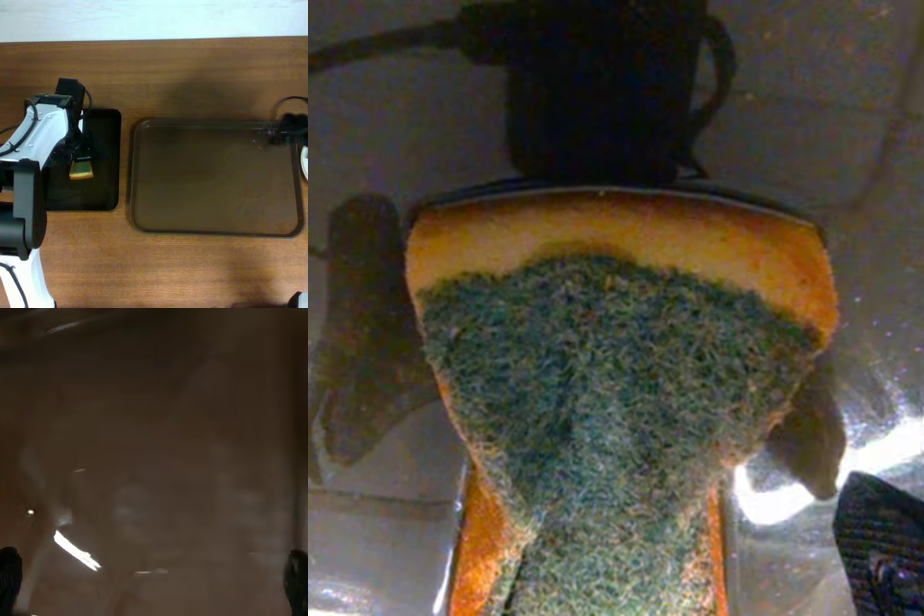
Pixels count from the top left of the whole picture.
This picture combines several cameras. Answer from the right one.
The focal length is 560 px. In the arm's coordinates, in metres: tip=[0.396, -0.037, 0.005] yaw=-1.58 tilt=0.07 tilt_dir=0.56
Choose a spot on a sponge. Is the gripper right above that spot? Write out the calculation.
Sponge: pixel (618, 394)
Where the gripper would land: (558, 504)
Error right in the image ≈ 0.009 m
Error up in the image ≈ 0.027 m
Image right, in the arm's axes = (cos(yaw), sin(yaw)) = (cos(-1.58), sin(-1.58)) = (-0.009, -1.000)
Image up, in the arm's axes = (-sin(yaw), cos(yaw)) = (1.000, -0.009)
Move = error right × image right + error up × image up = 0.009 × (-0.009, -1.000) + 0.027 × (1.000, -0.009) = (0.027, -0.009) m
Target = tip + move = (0.396, -0.037) + (0.027, -0.009) = (0.423, -0.046) m
Length of the move = √(0.027² + (-0.009)²) = 0.028 m
Lined up (within 0.02 m)? 0.028 ≥ 0.02, so no
